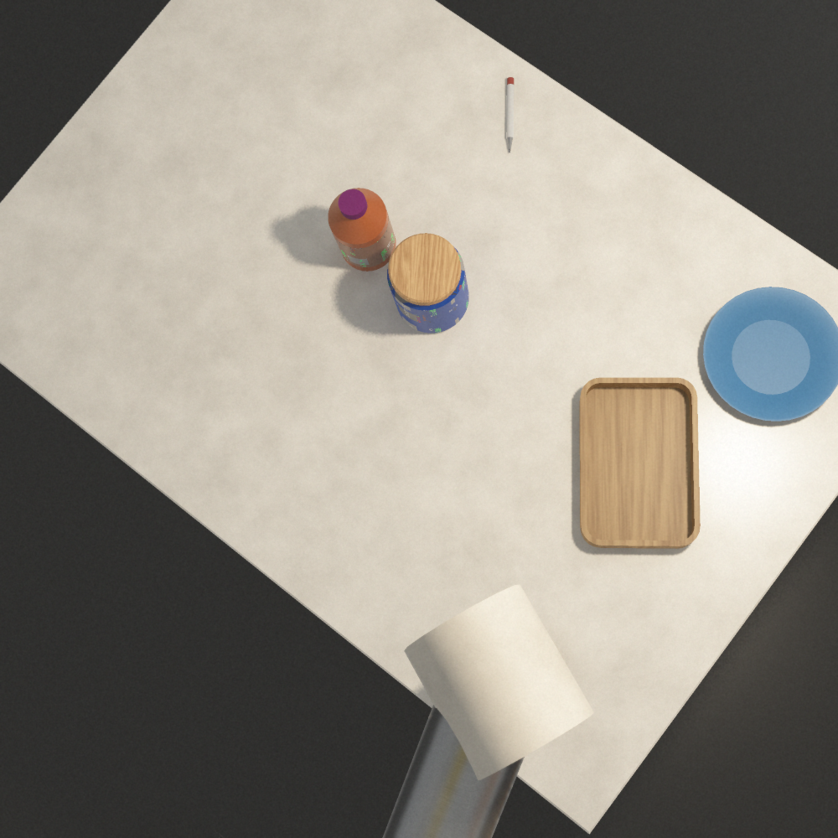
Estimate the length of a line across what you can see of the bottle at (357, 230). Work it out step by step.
Actual size: about 6.3 cm
Edges: (335, 238), (390, 220)
Apparent size = sqrt((390 - 335)^2 + (238 - 220)^2) = 58 px
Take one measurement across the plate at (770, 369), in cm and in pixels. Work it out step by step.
Actual size: about 15.1 cm
Edges: (770, 287), (770, 420)
Apparent size = 420 - 287 = 133 px
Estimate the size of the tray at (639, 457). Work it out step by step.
Actual size: about 18.8 cm
Edges: (639, 377), (640, 547)
Apparent size = sqrt((640 - 639)^2 + (547 - 377)^2) = 170 px
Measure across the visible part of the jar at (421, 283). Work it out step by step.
Actual size: about 8.2 cm
Edges: (390, 290), (465, 275)
Apparent size = sqrt((465 - 390)^2 + (290 - 275)^2) = 76 px
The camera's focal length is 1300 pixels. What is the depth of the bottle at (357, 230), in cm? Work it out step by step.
Depth = focal length * actual size / apparent size = 1300 * 6.3 / 58 = 141.2 cm
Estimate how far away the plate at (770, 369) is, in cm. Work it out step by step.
Depth = focal length * actual size / apparent size = 1300 * 15.1 / 133 = 147.6 cm
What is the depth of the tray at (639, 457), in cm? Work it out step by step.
Depth = focal length * actual size / apparent size = 1300 * 18.8 / 170 = 143.8 cm
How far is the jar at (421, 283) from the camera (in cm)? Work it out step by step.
Depth = focal length * actual size / apparent size = 1300 * 8.2 / 76 = 140.3 cm
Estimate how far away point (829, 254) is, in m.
2.45
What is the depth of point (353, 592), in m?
1.45
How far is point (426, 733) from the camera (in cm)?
100.6
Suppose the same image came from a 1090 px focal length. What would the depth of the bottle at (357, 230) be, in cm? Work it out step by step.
Depth = focal length * actual size / apparent size = 1090 * 6.3 / 58 = 118.4 cm
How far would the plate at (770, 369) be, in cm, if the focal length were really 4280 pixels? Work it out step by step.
Depth = focal length * actual size / apparent size = 4280 * 15.1 / 133 = 485.9 cm
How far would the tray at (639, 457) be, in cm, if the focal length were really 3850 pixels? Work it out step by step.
Depth = focal length * actual size / apparent size = 3850 * 18.8 / 170 = 425.8 cm
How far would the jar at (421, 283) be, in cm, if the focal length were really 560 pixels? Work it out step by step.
Depth = focal length * actual size / apparent size = 560 * 8.2 / 76 = 60.4 cm
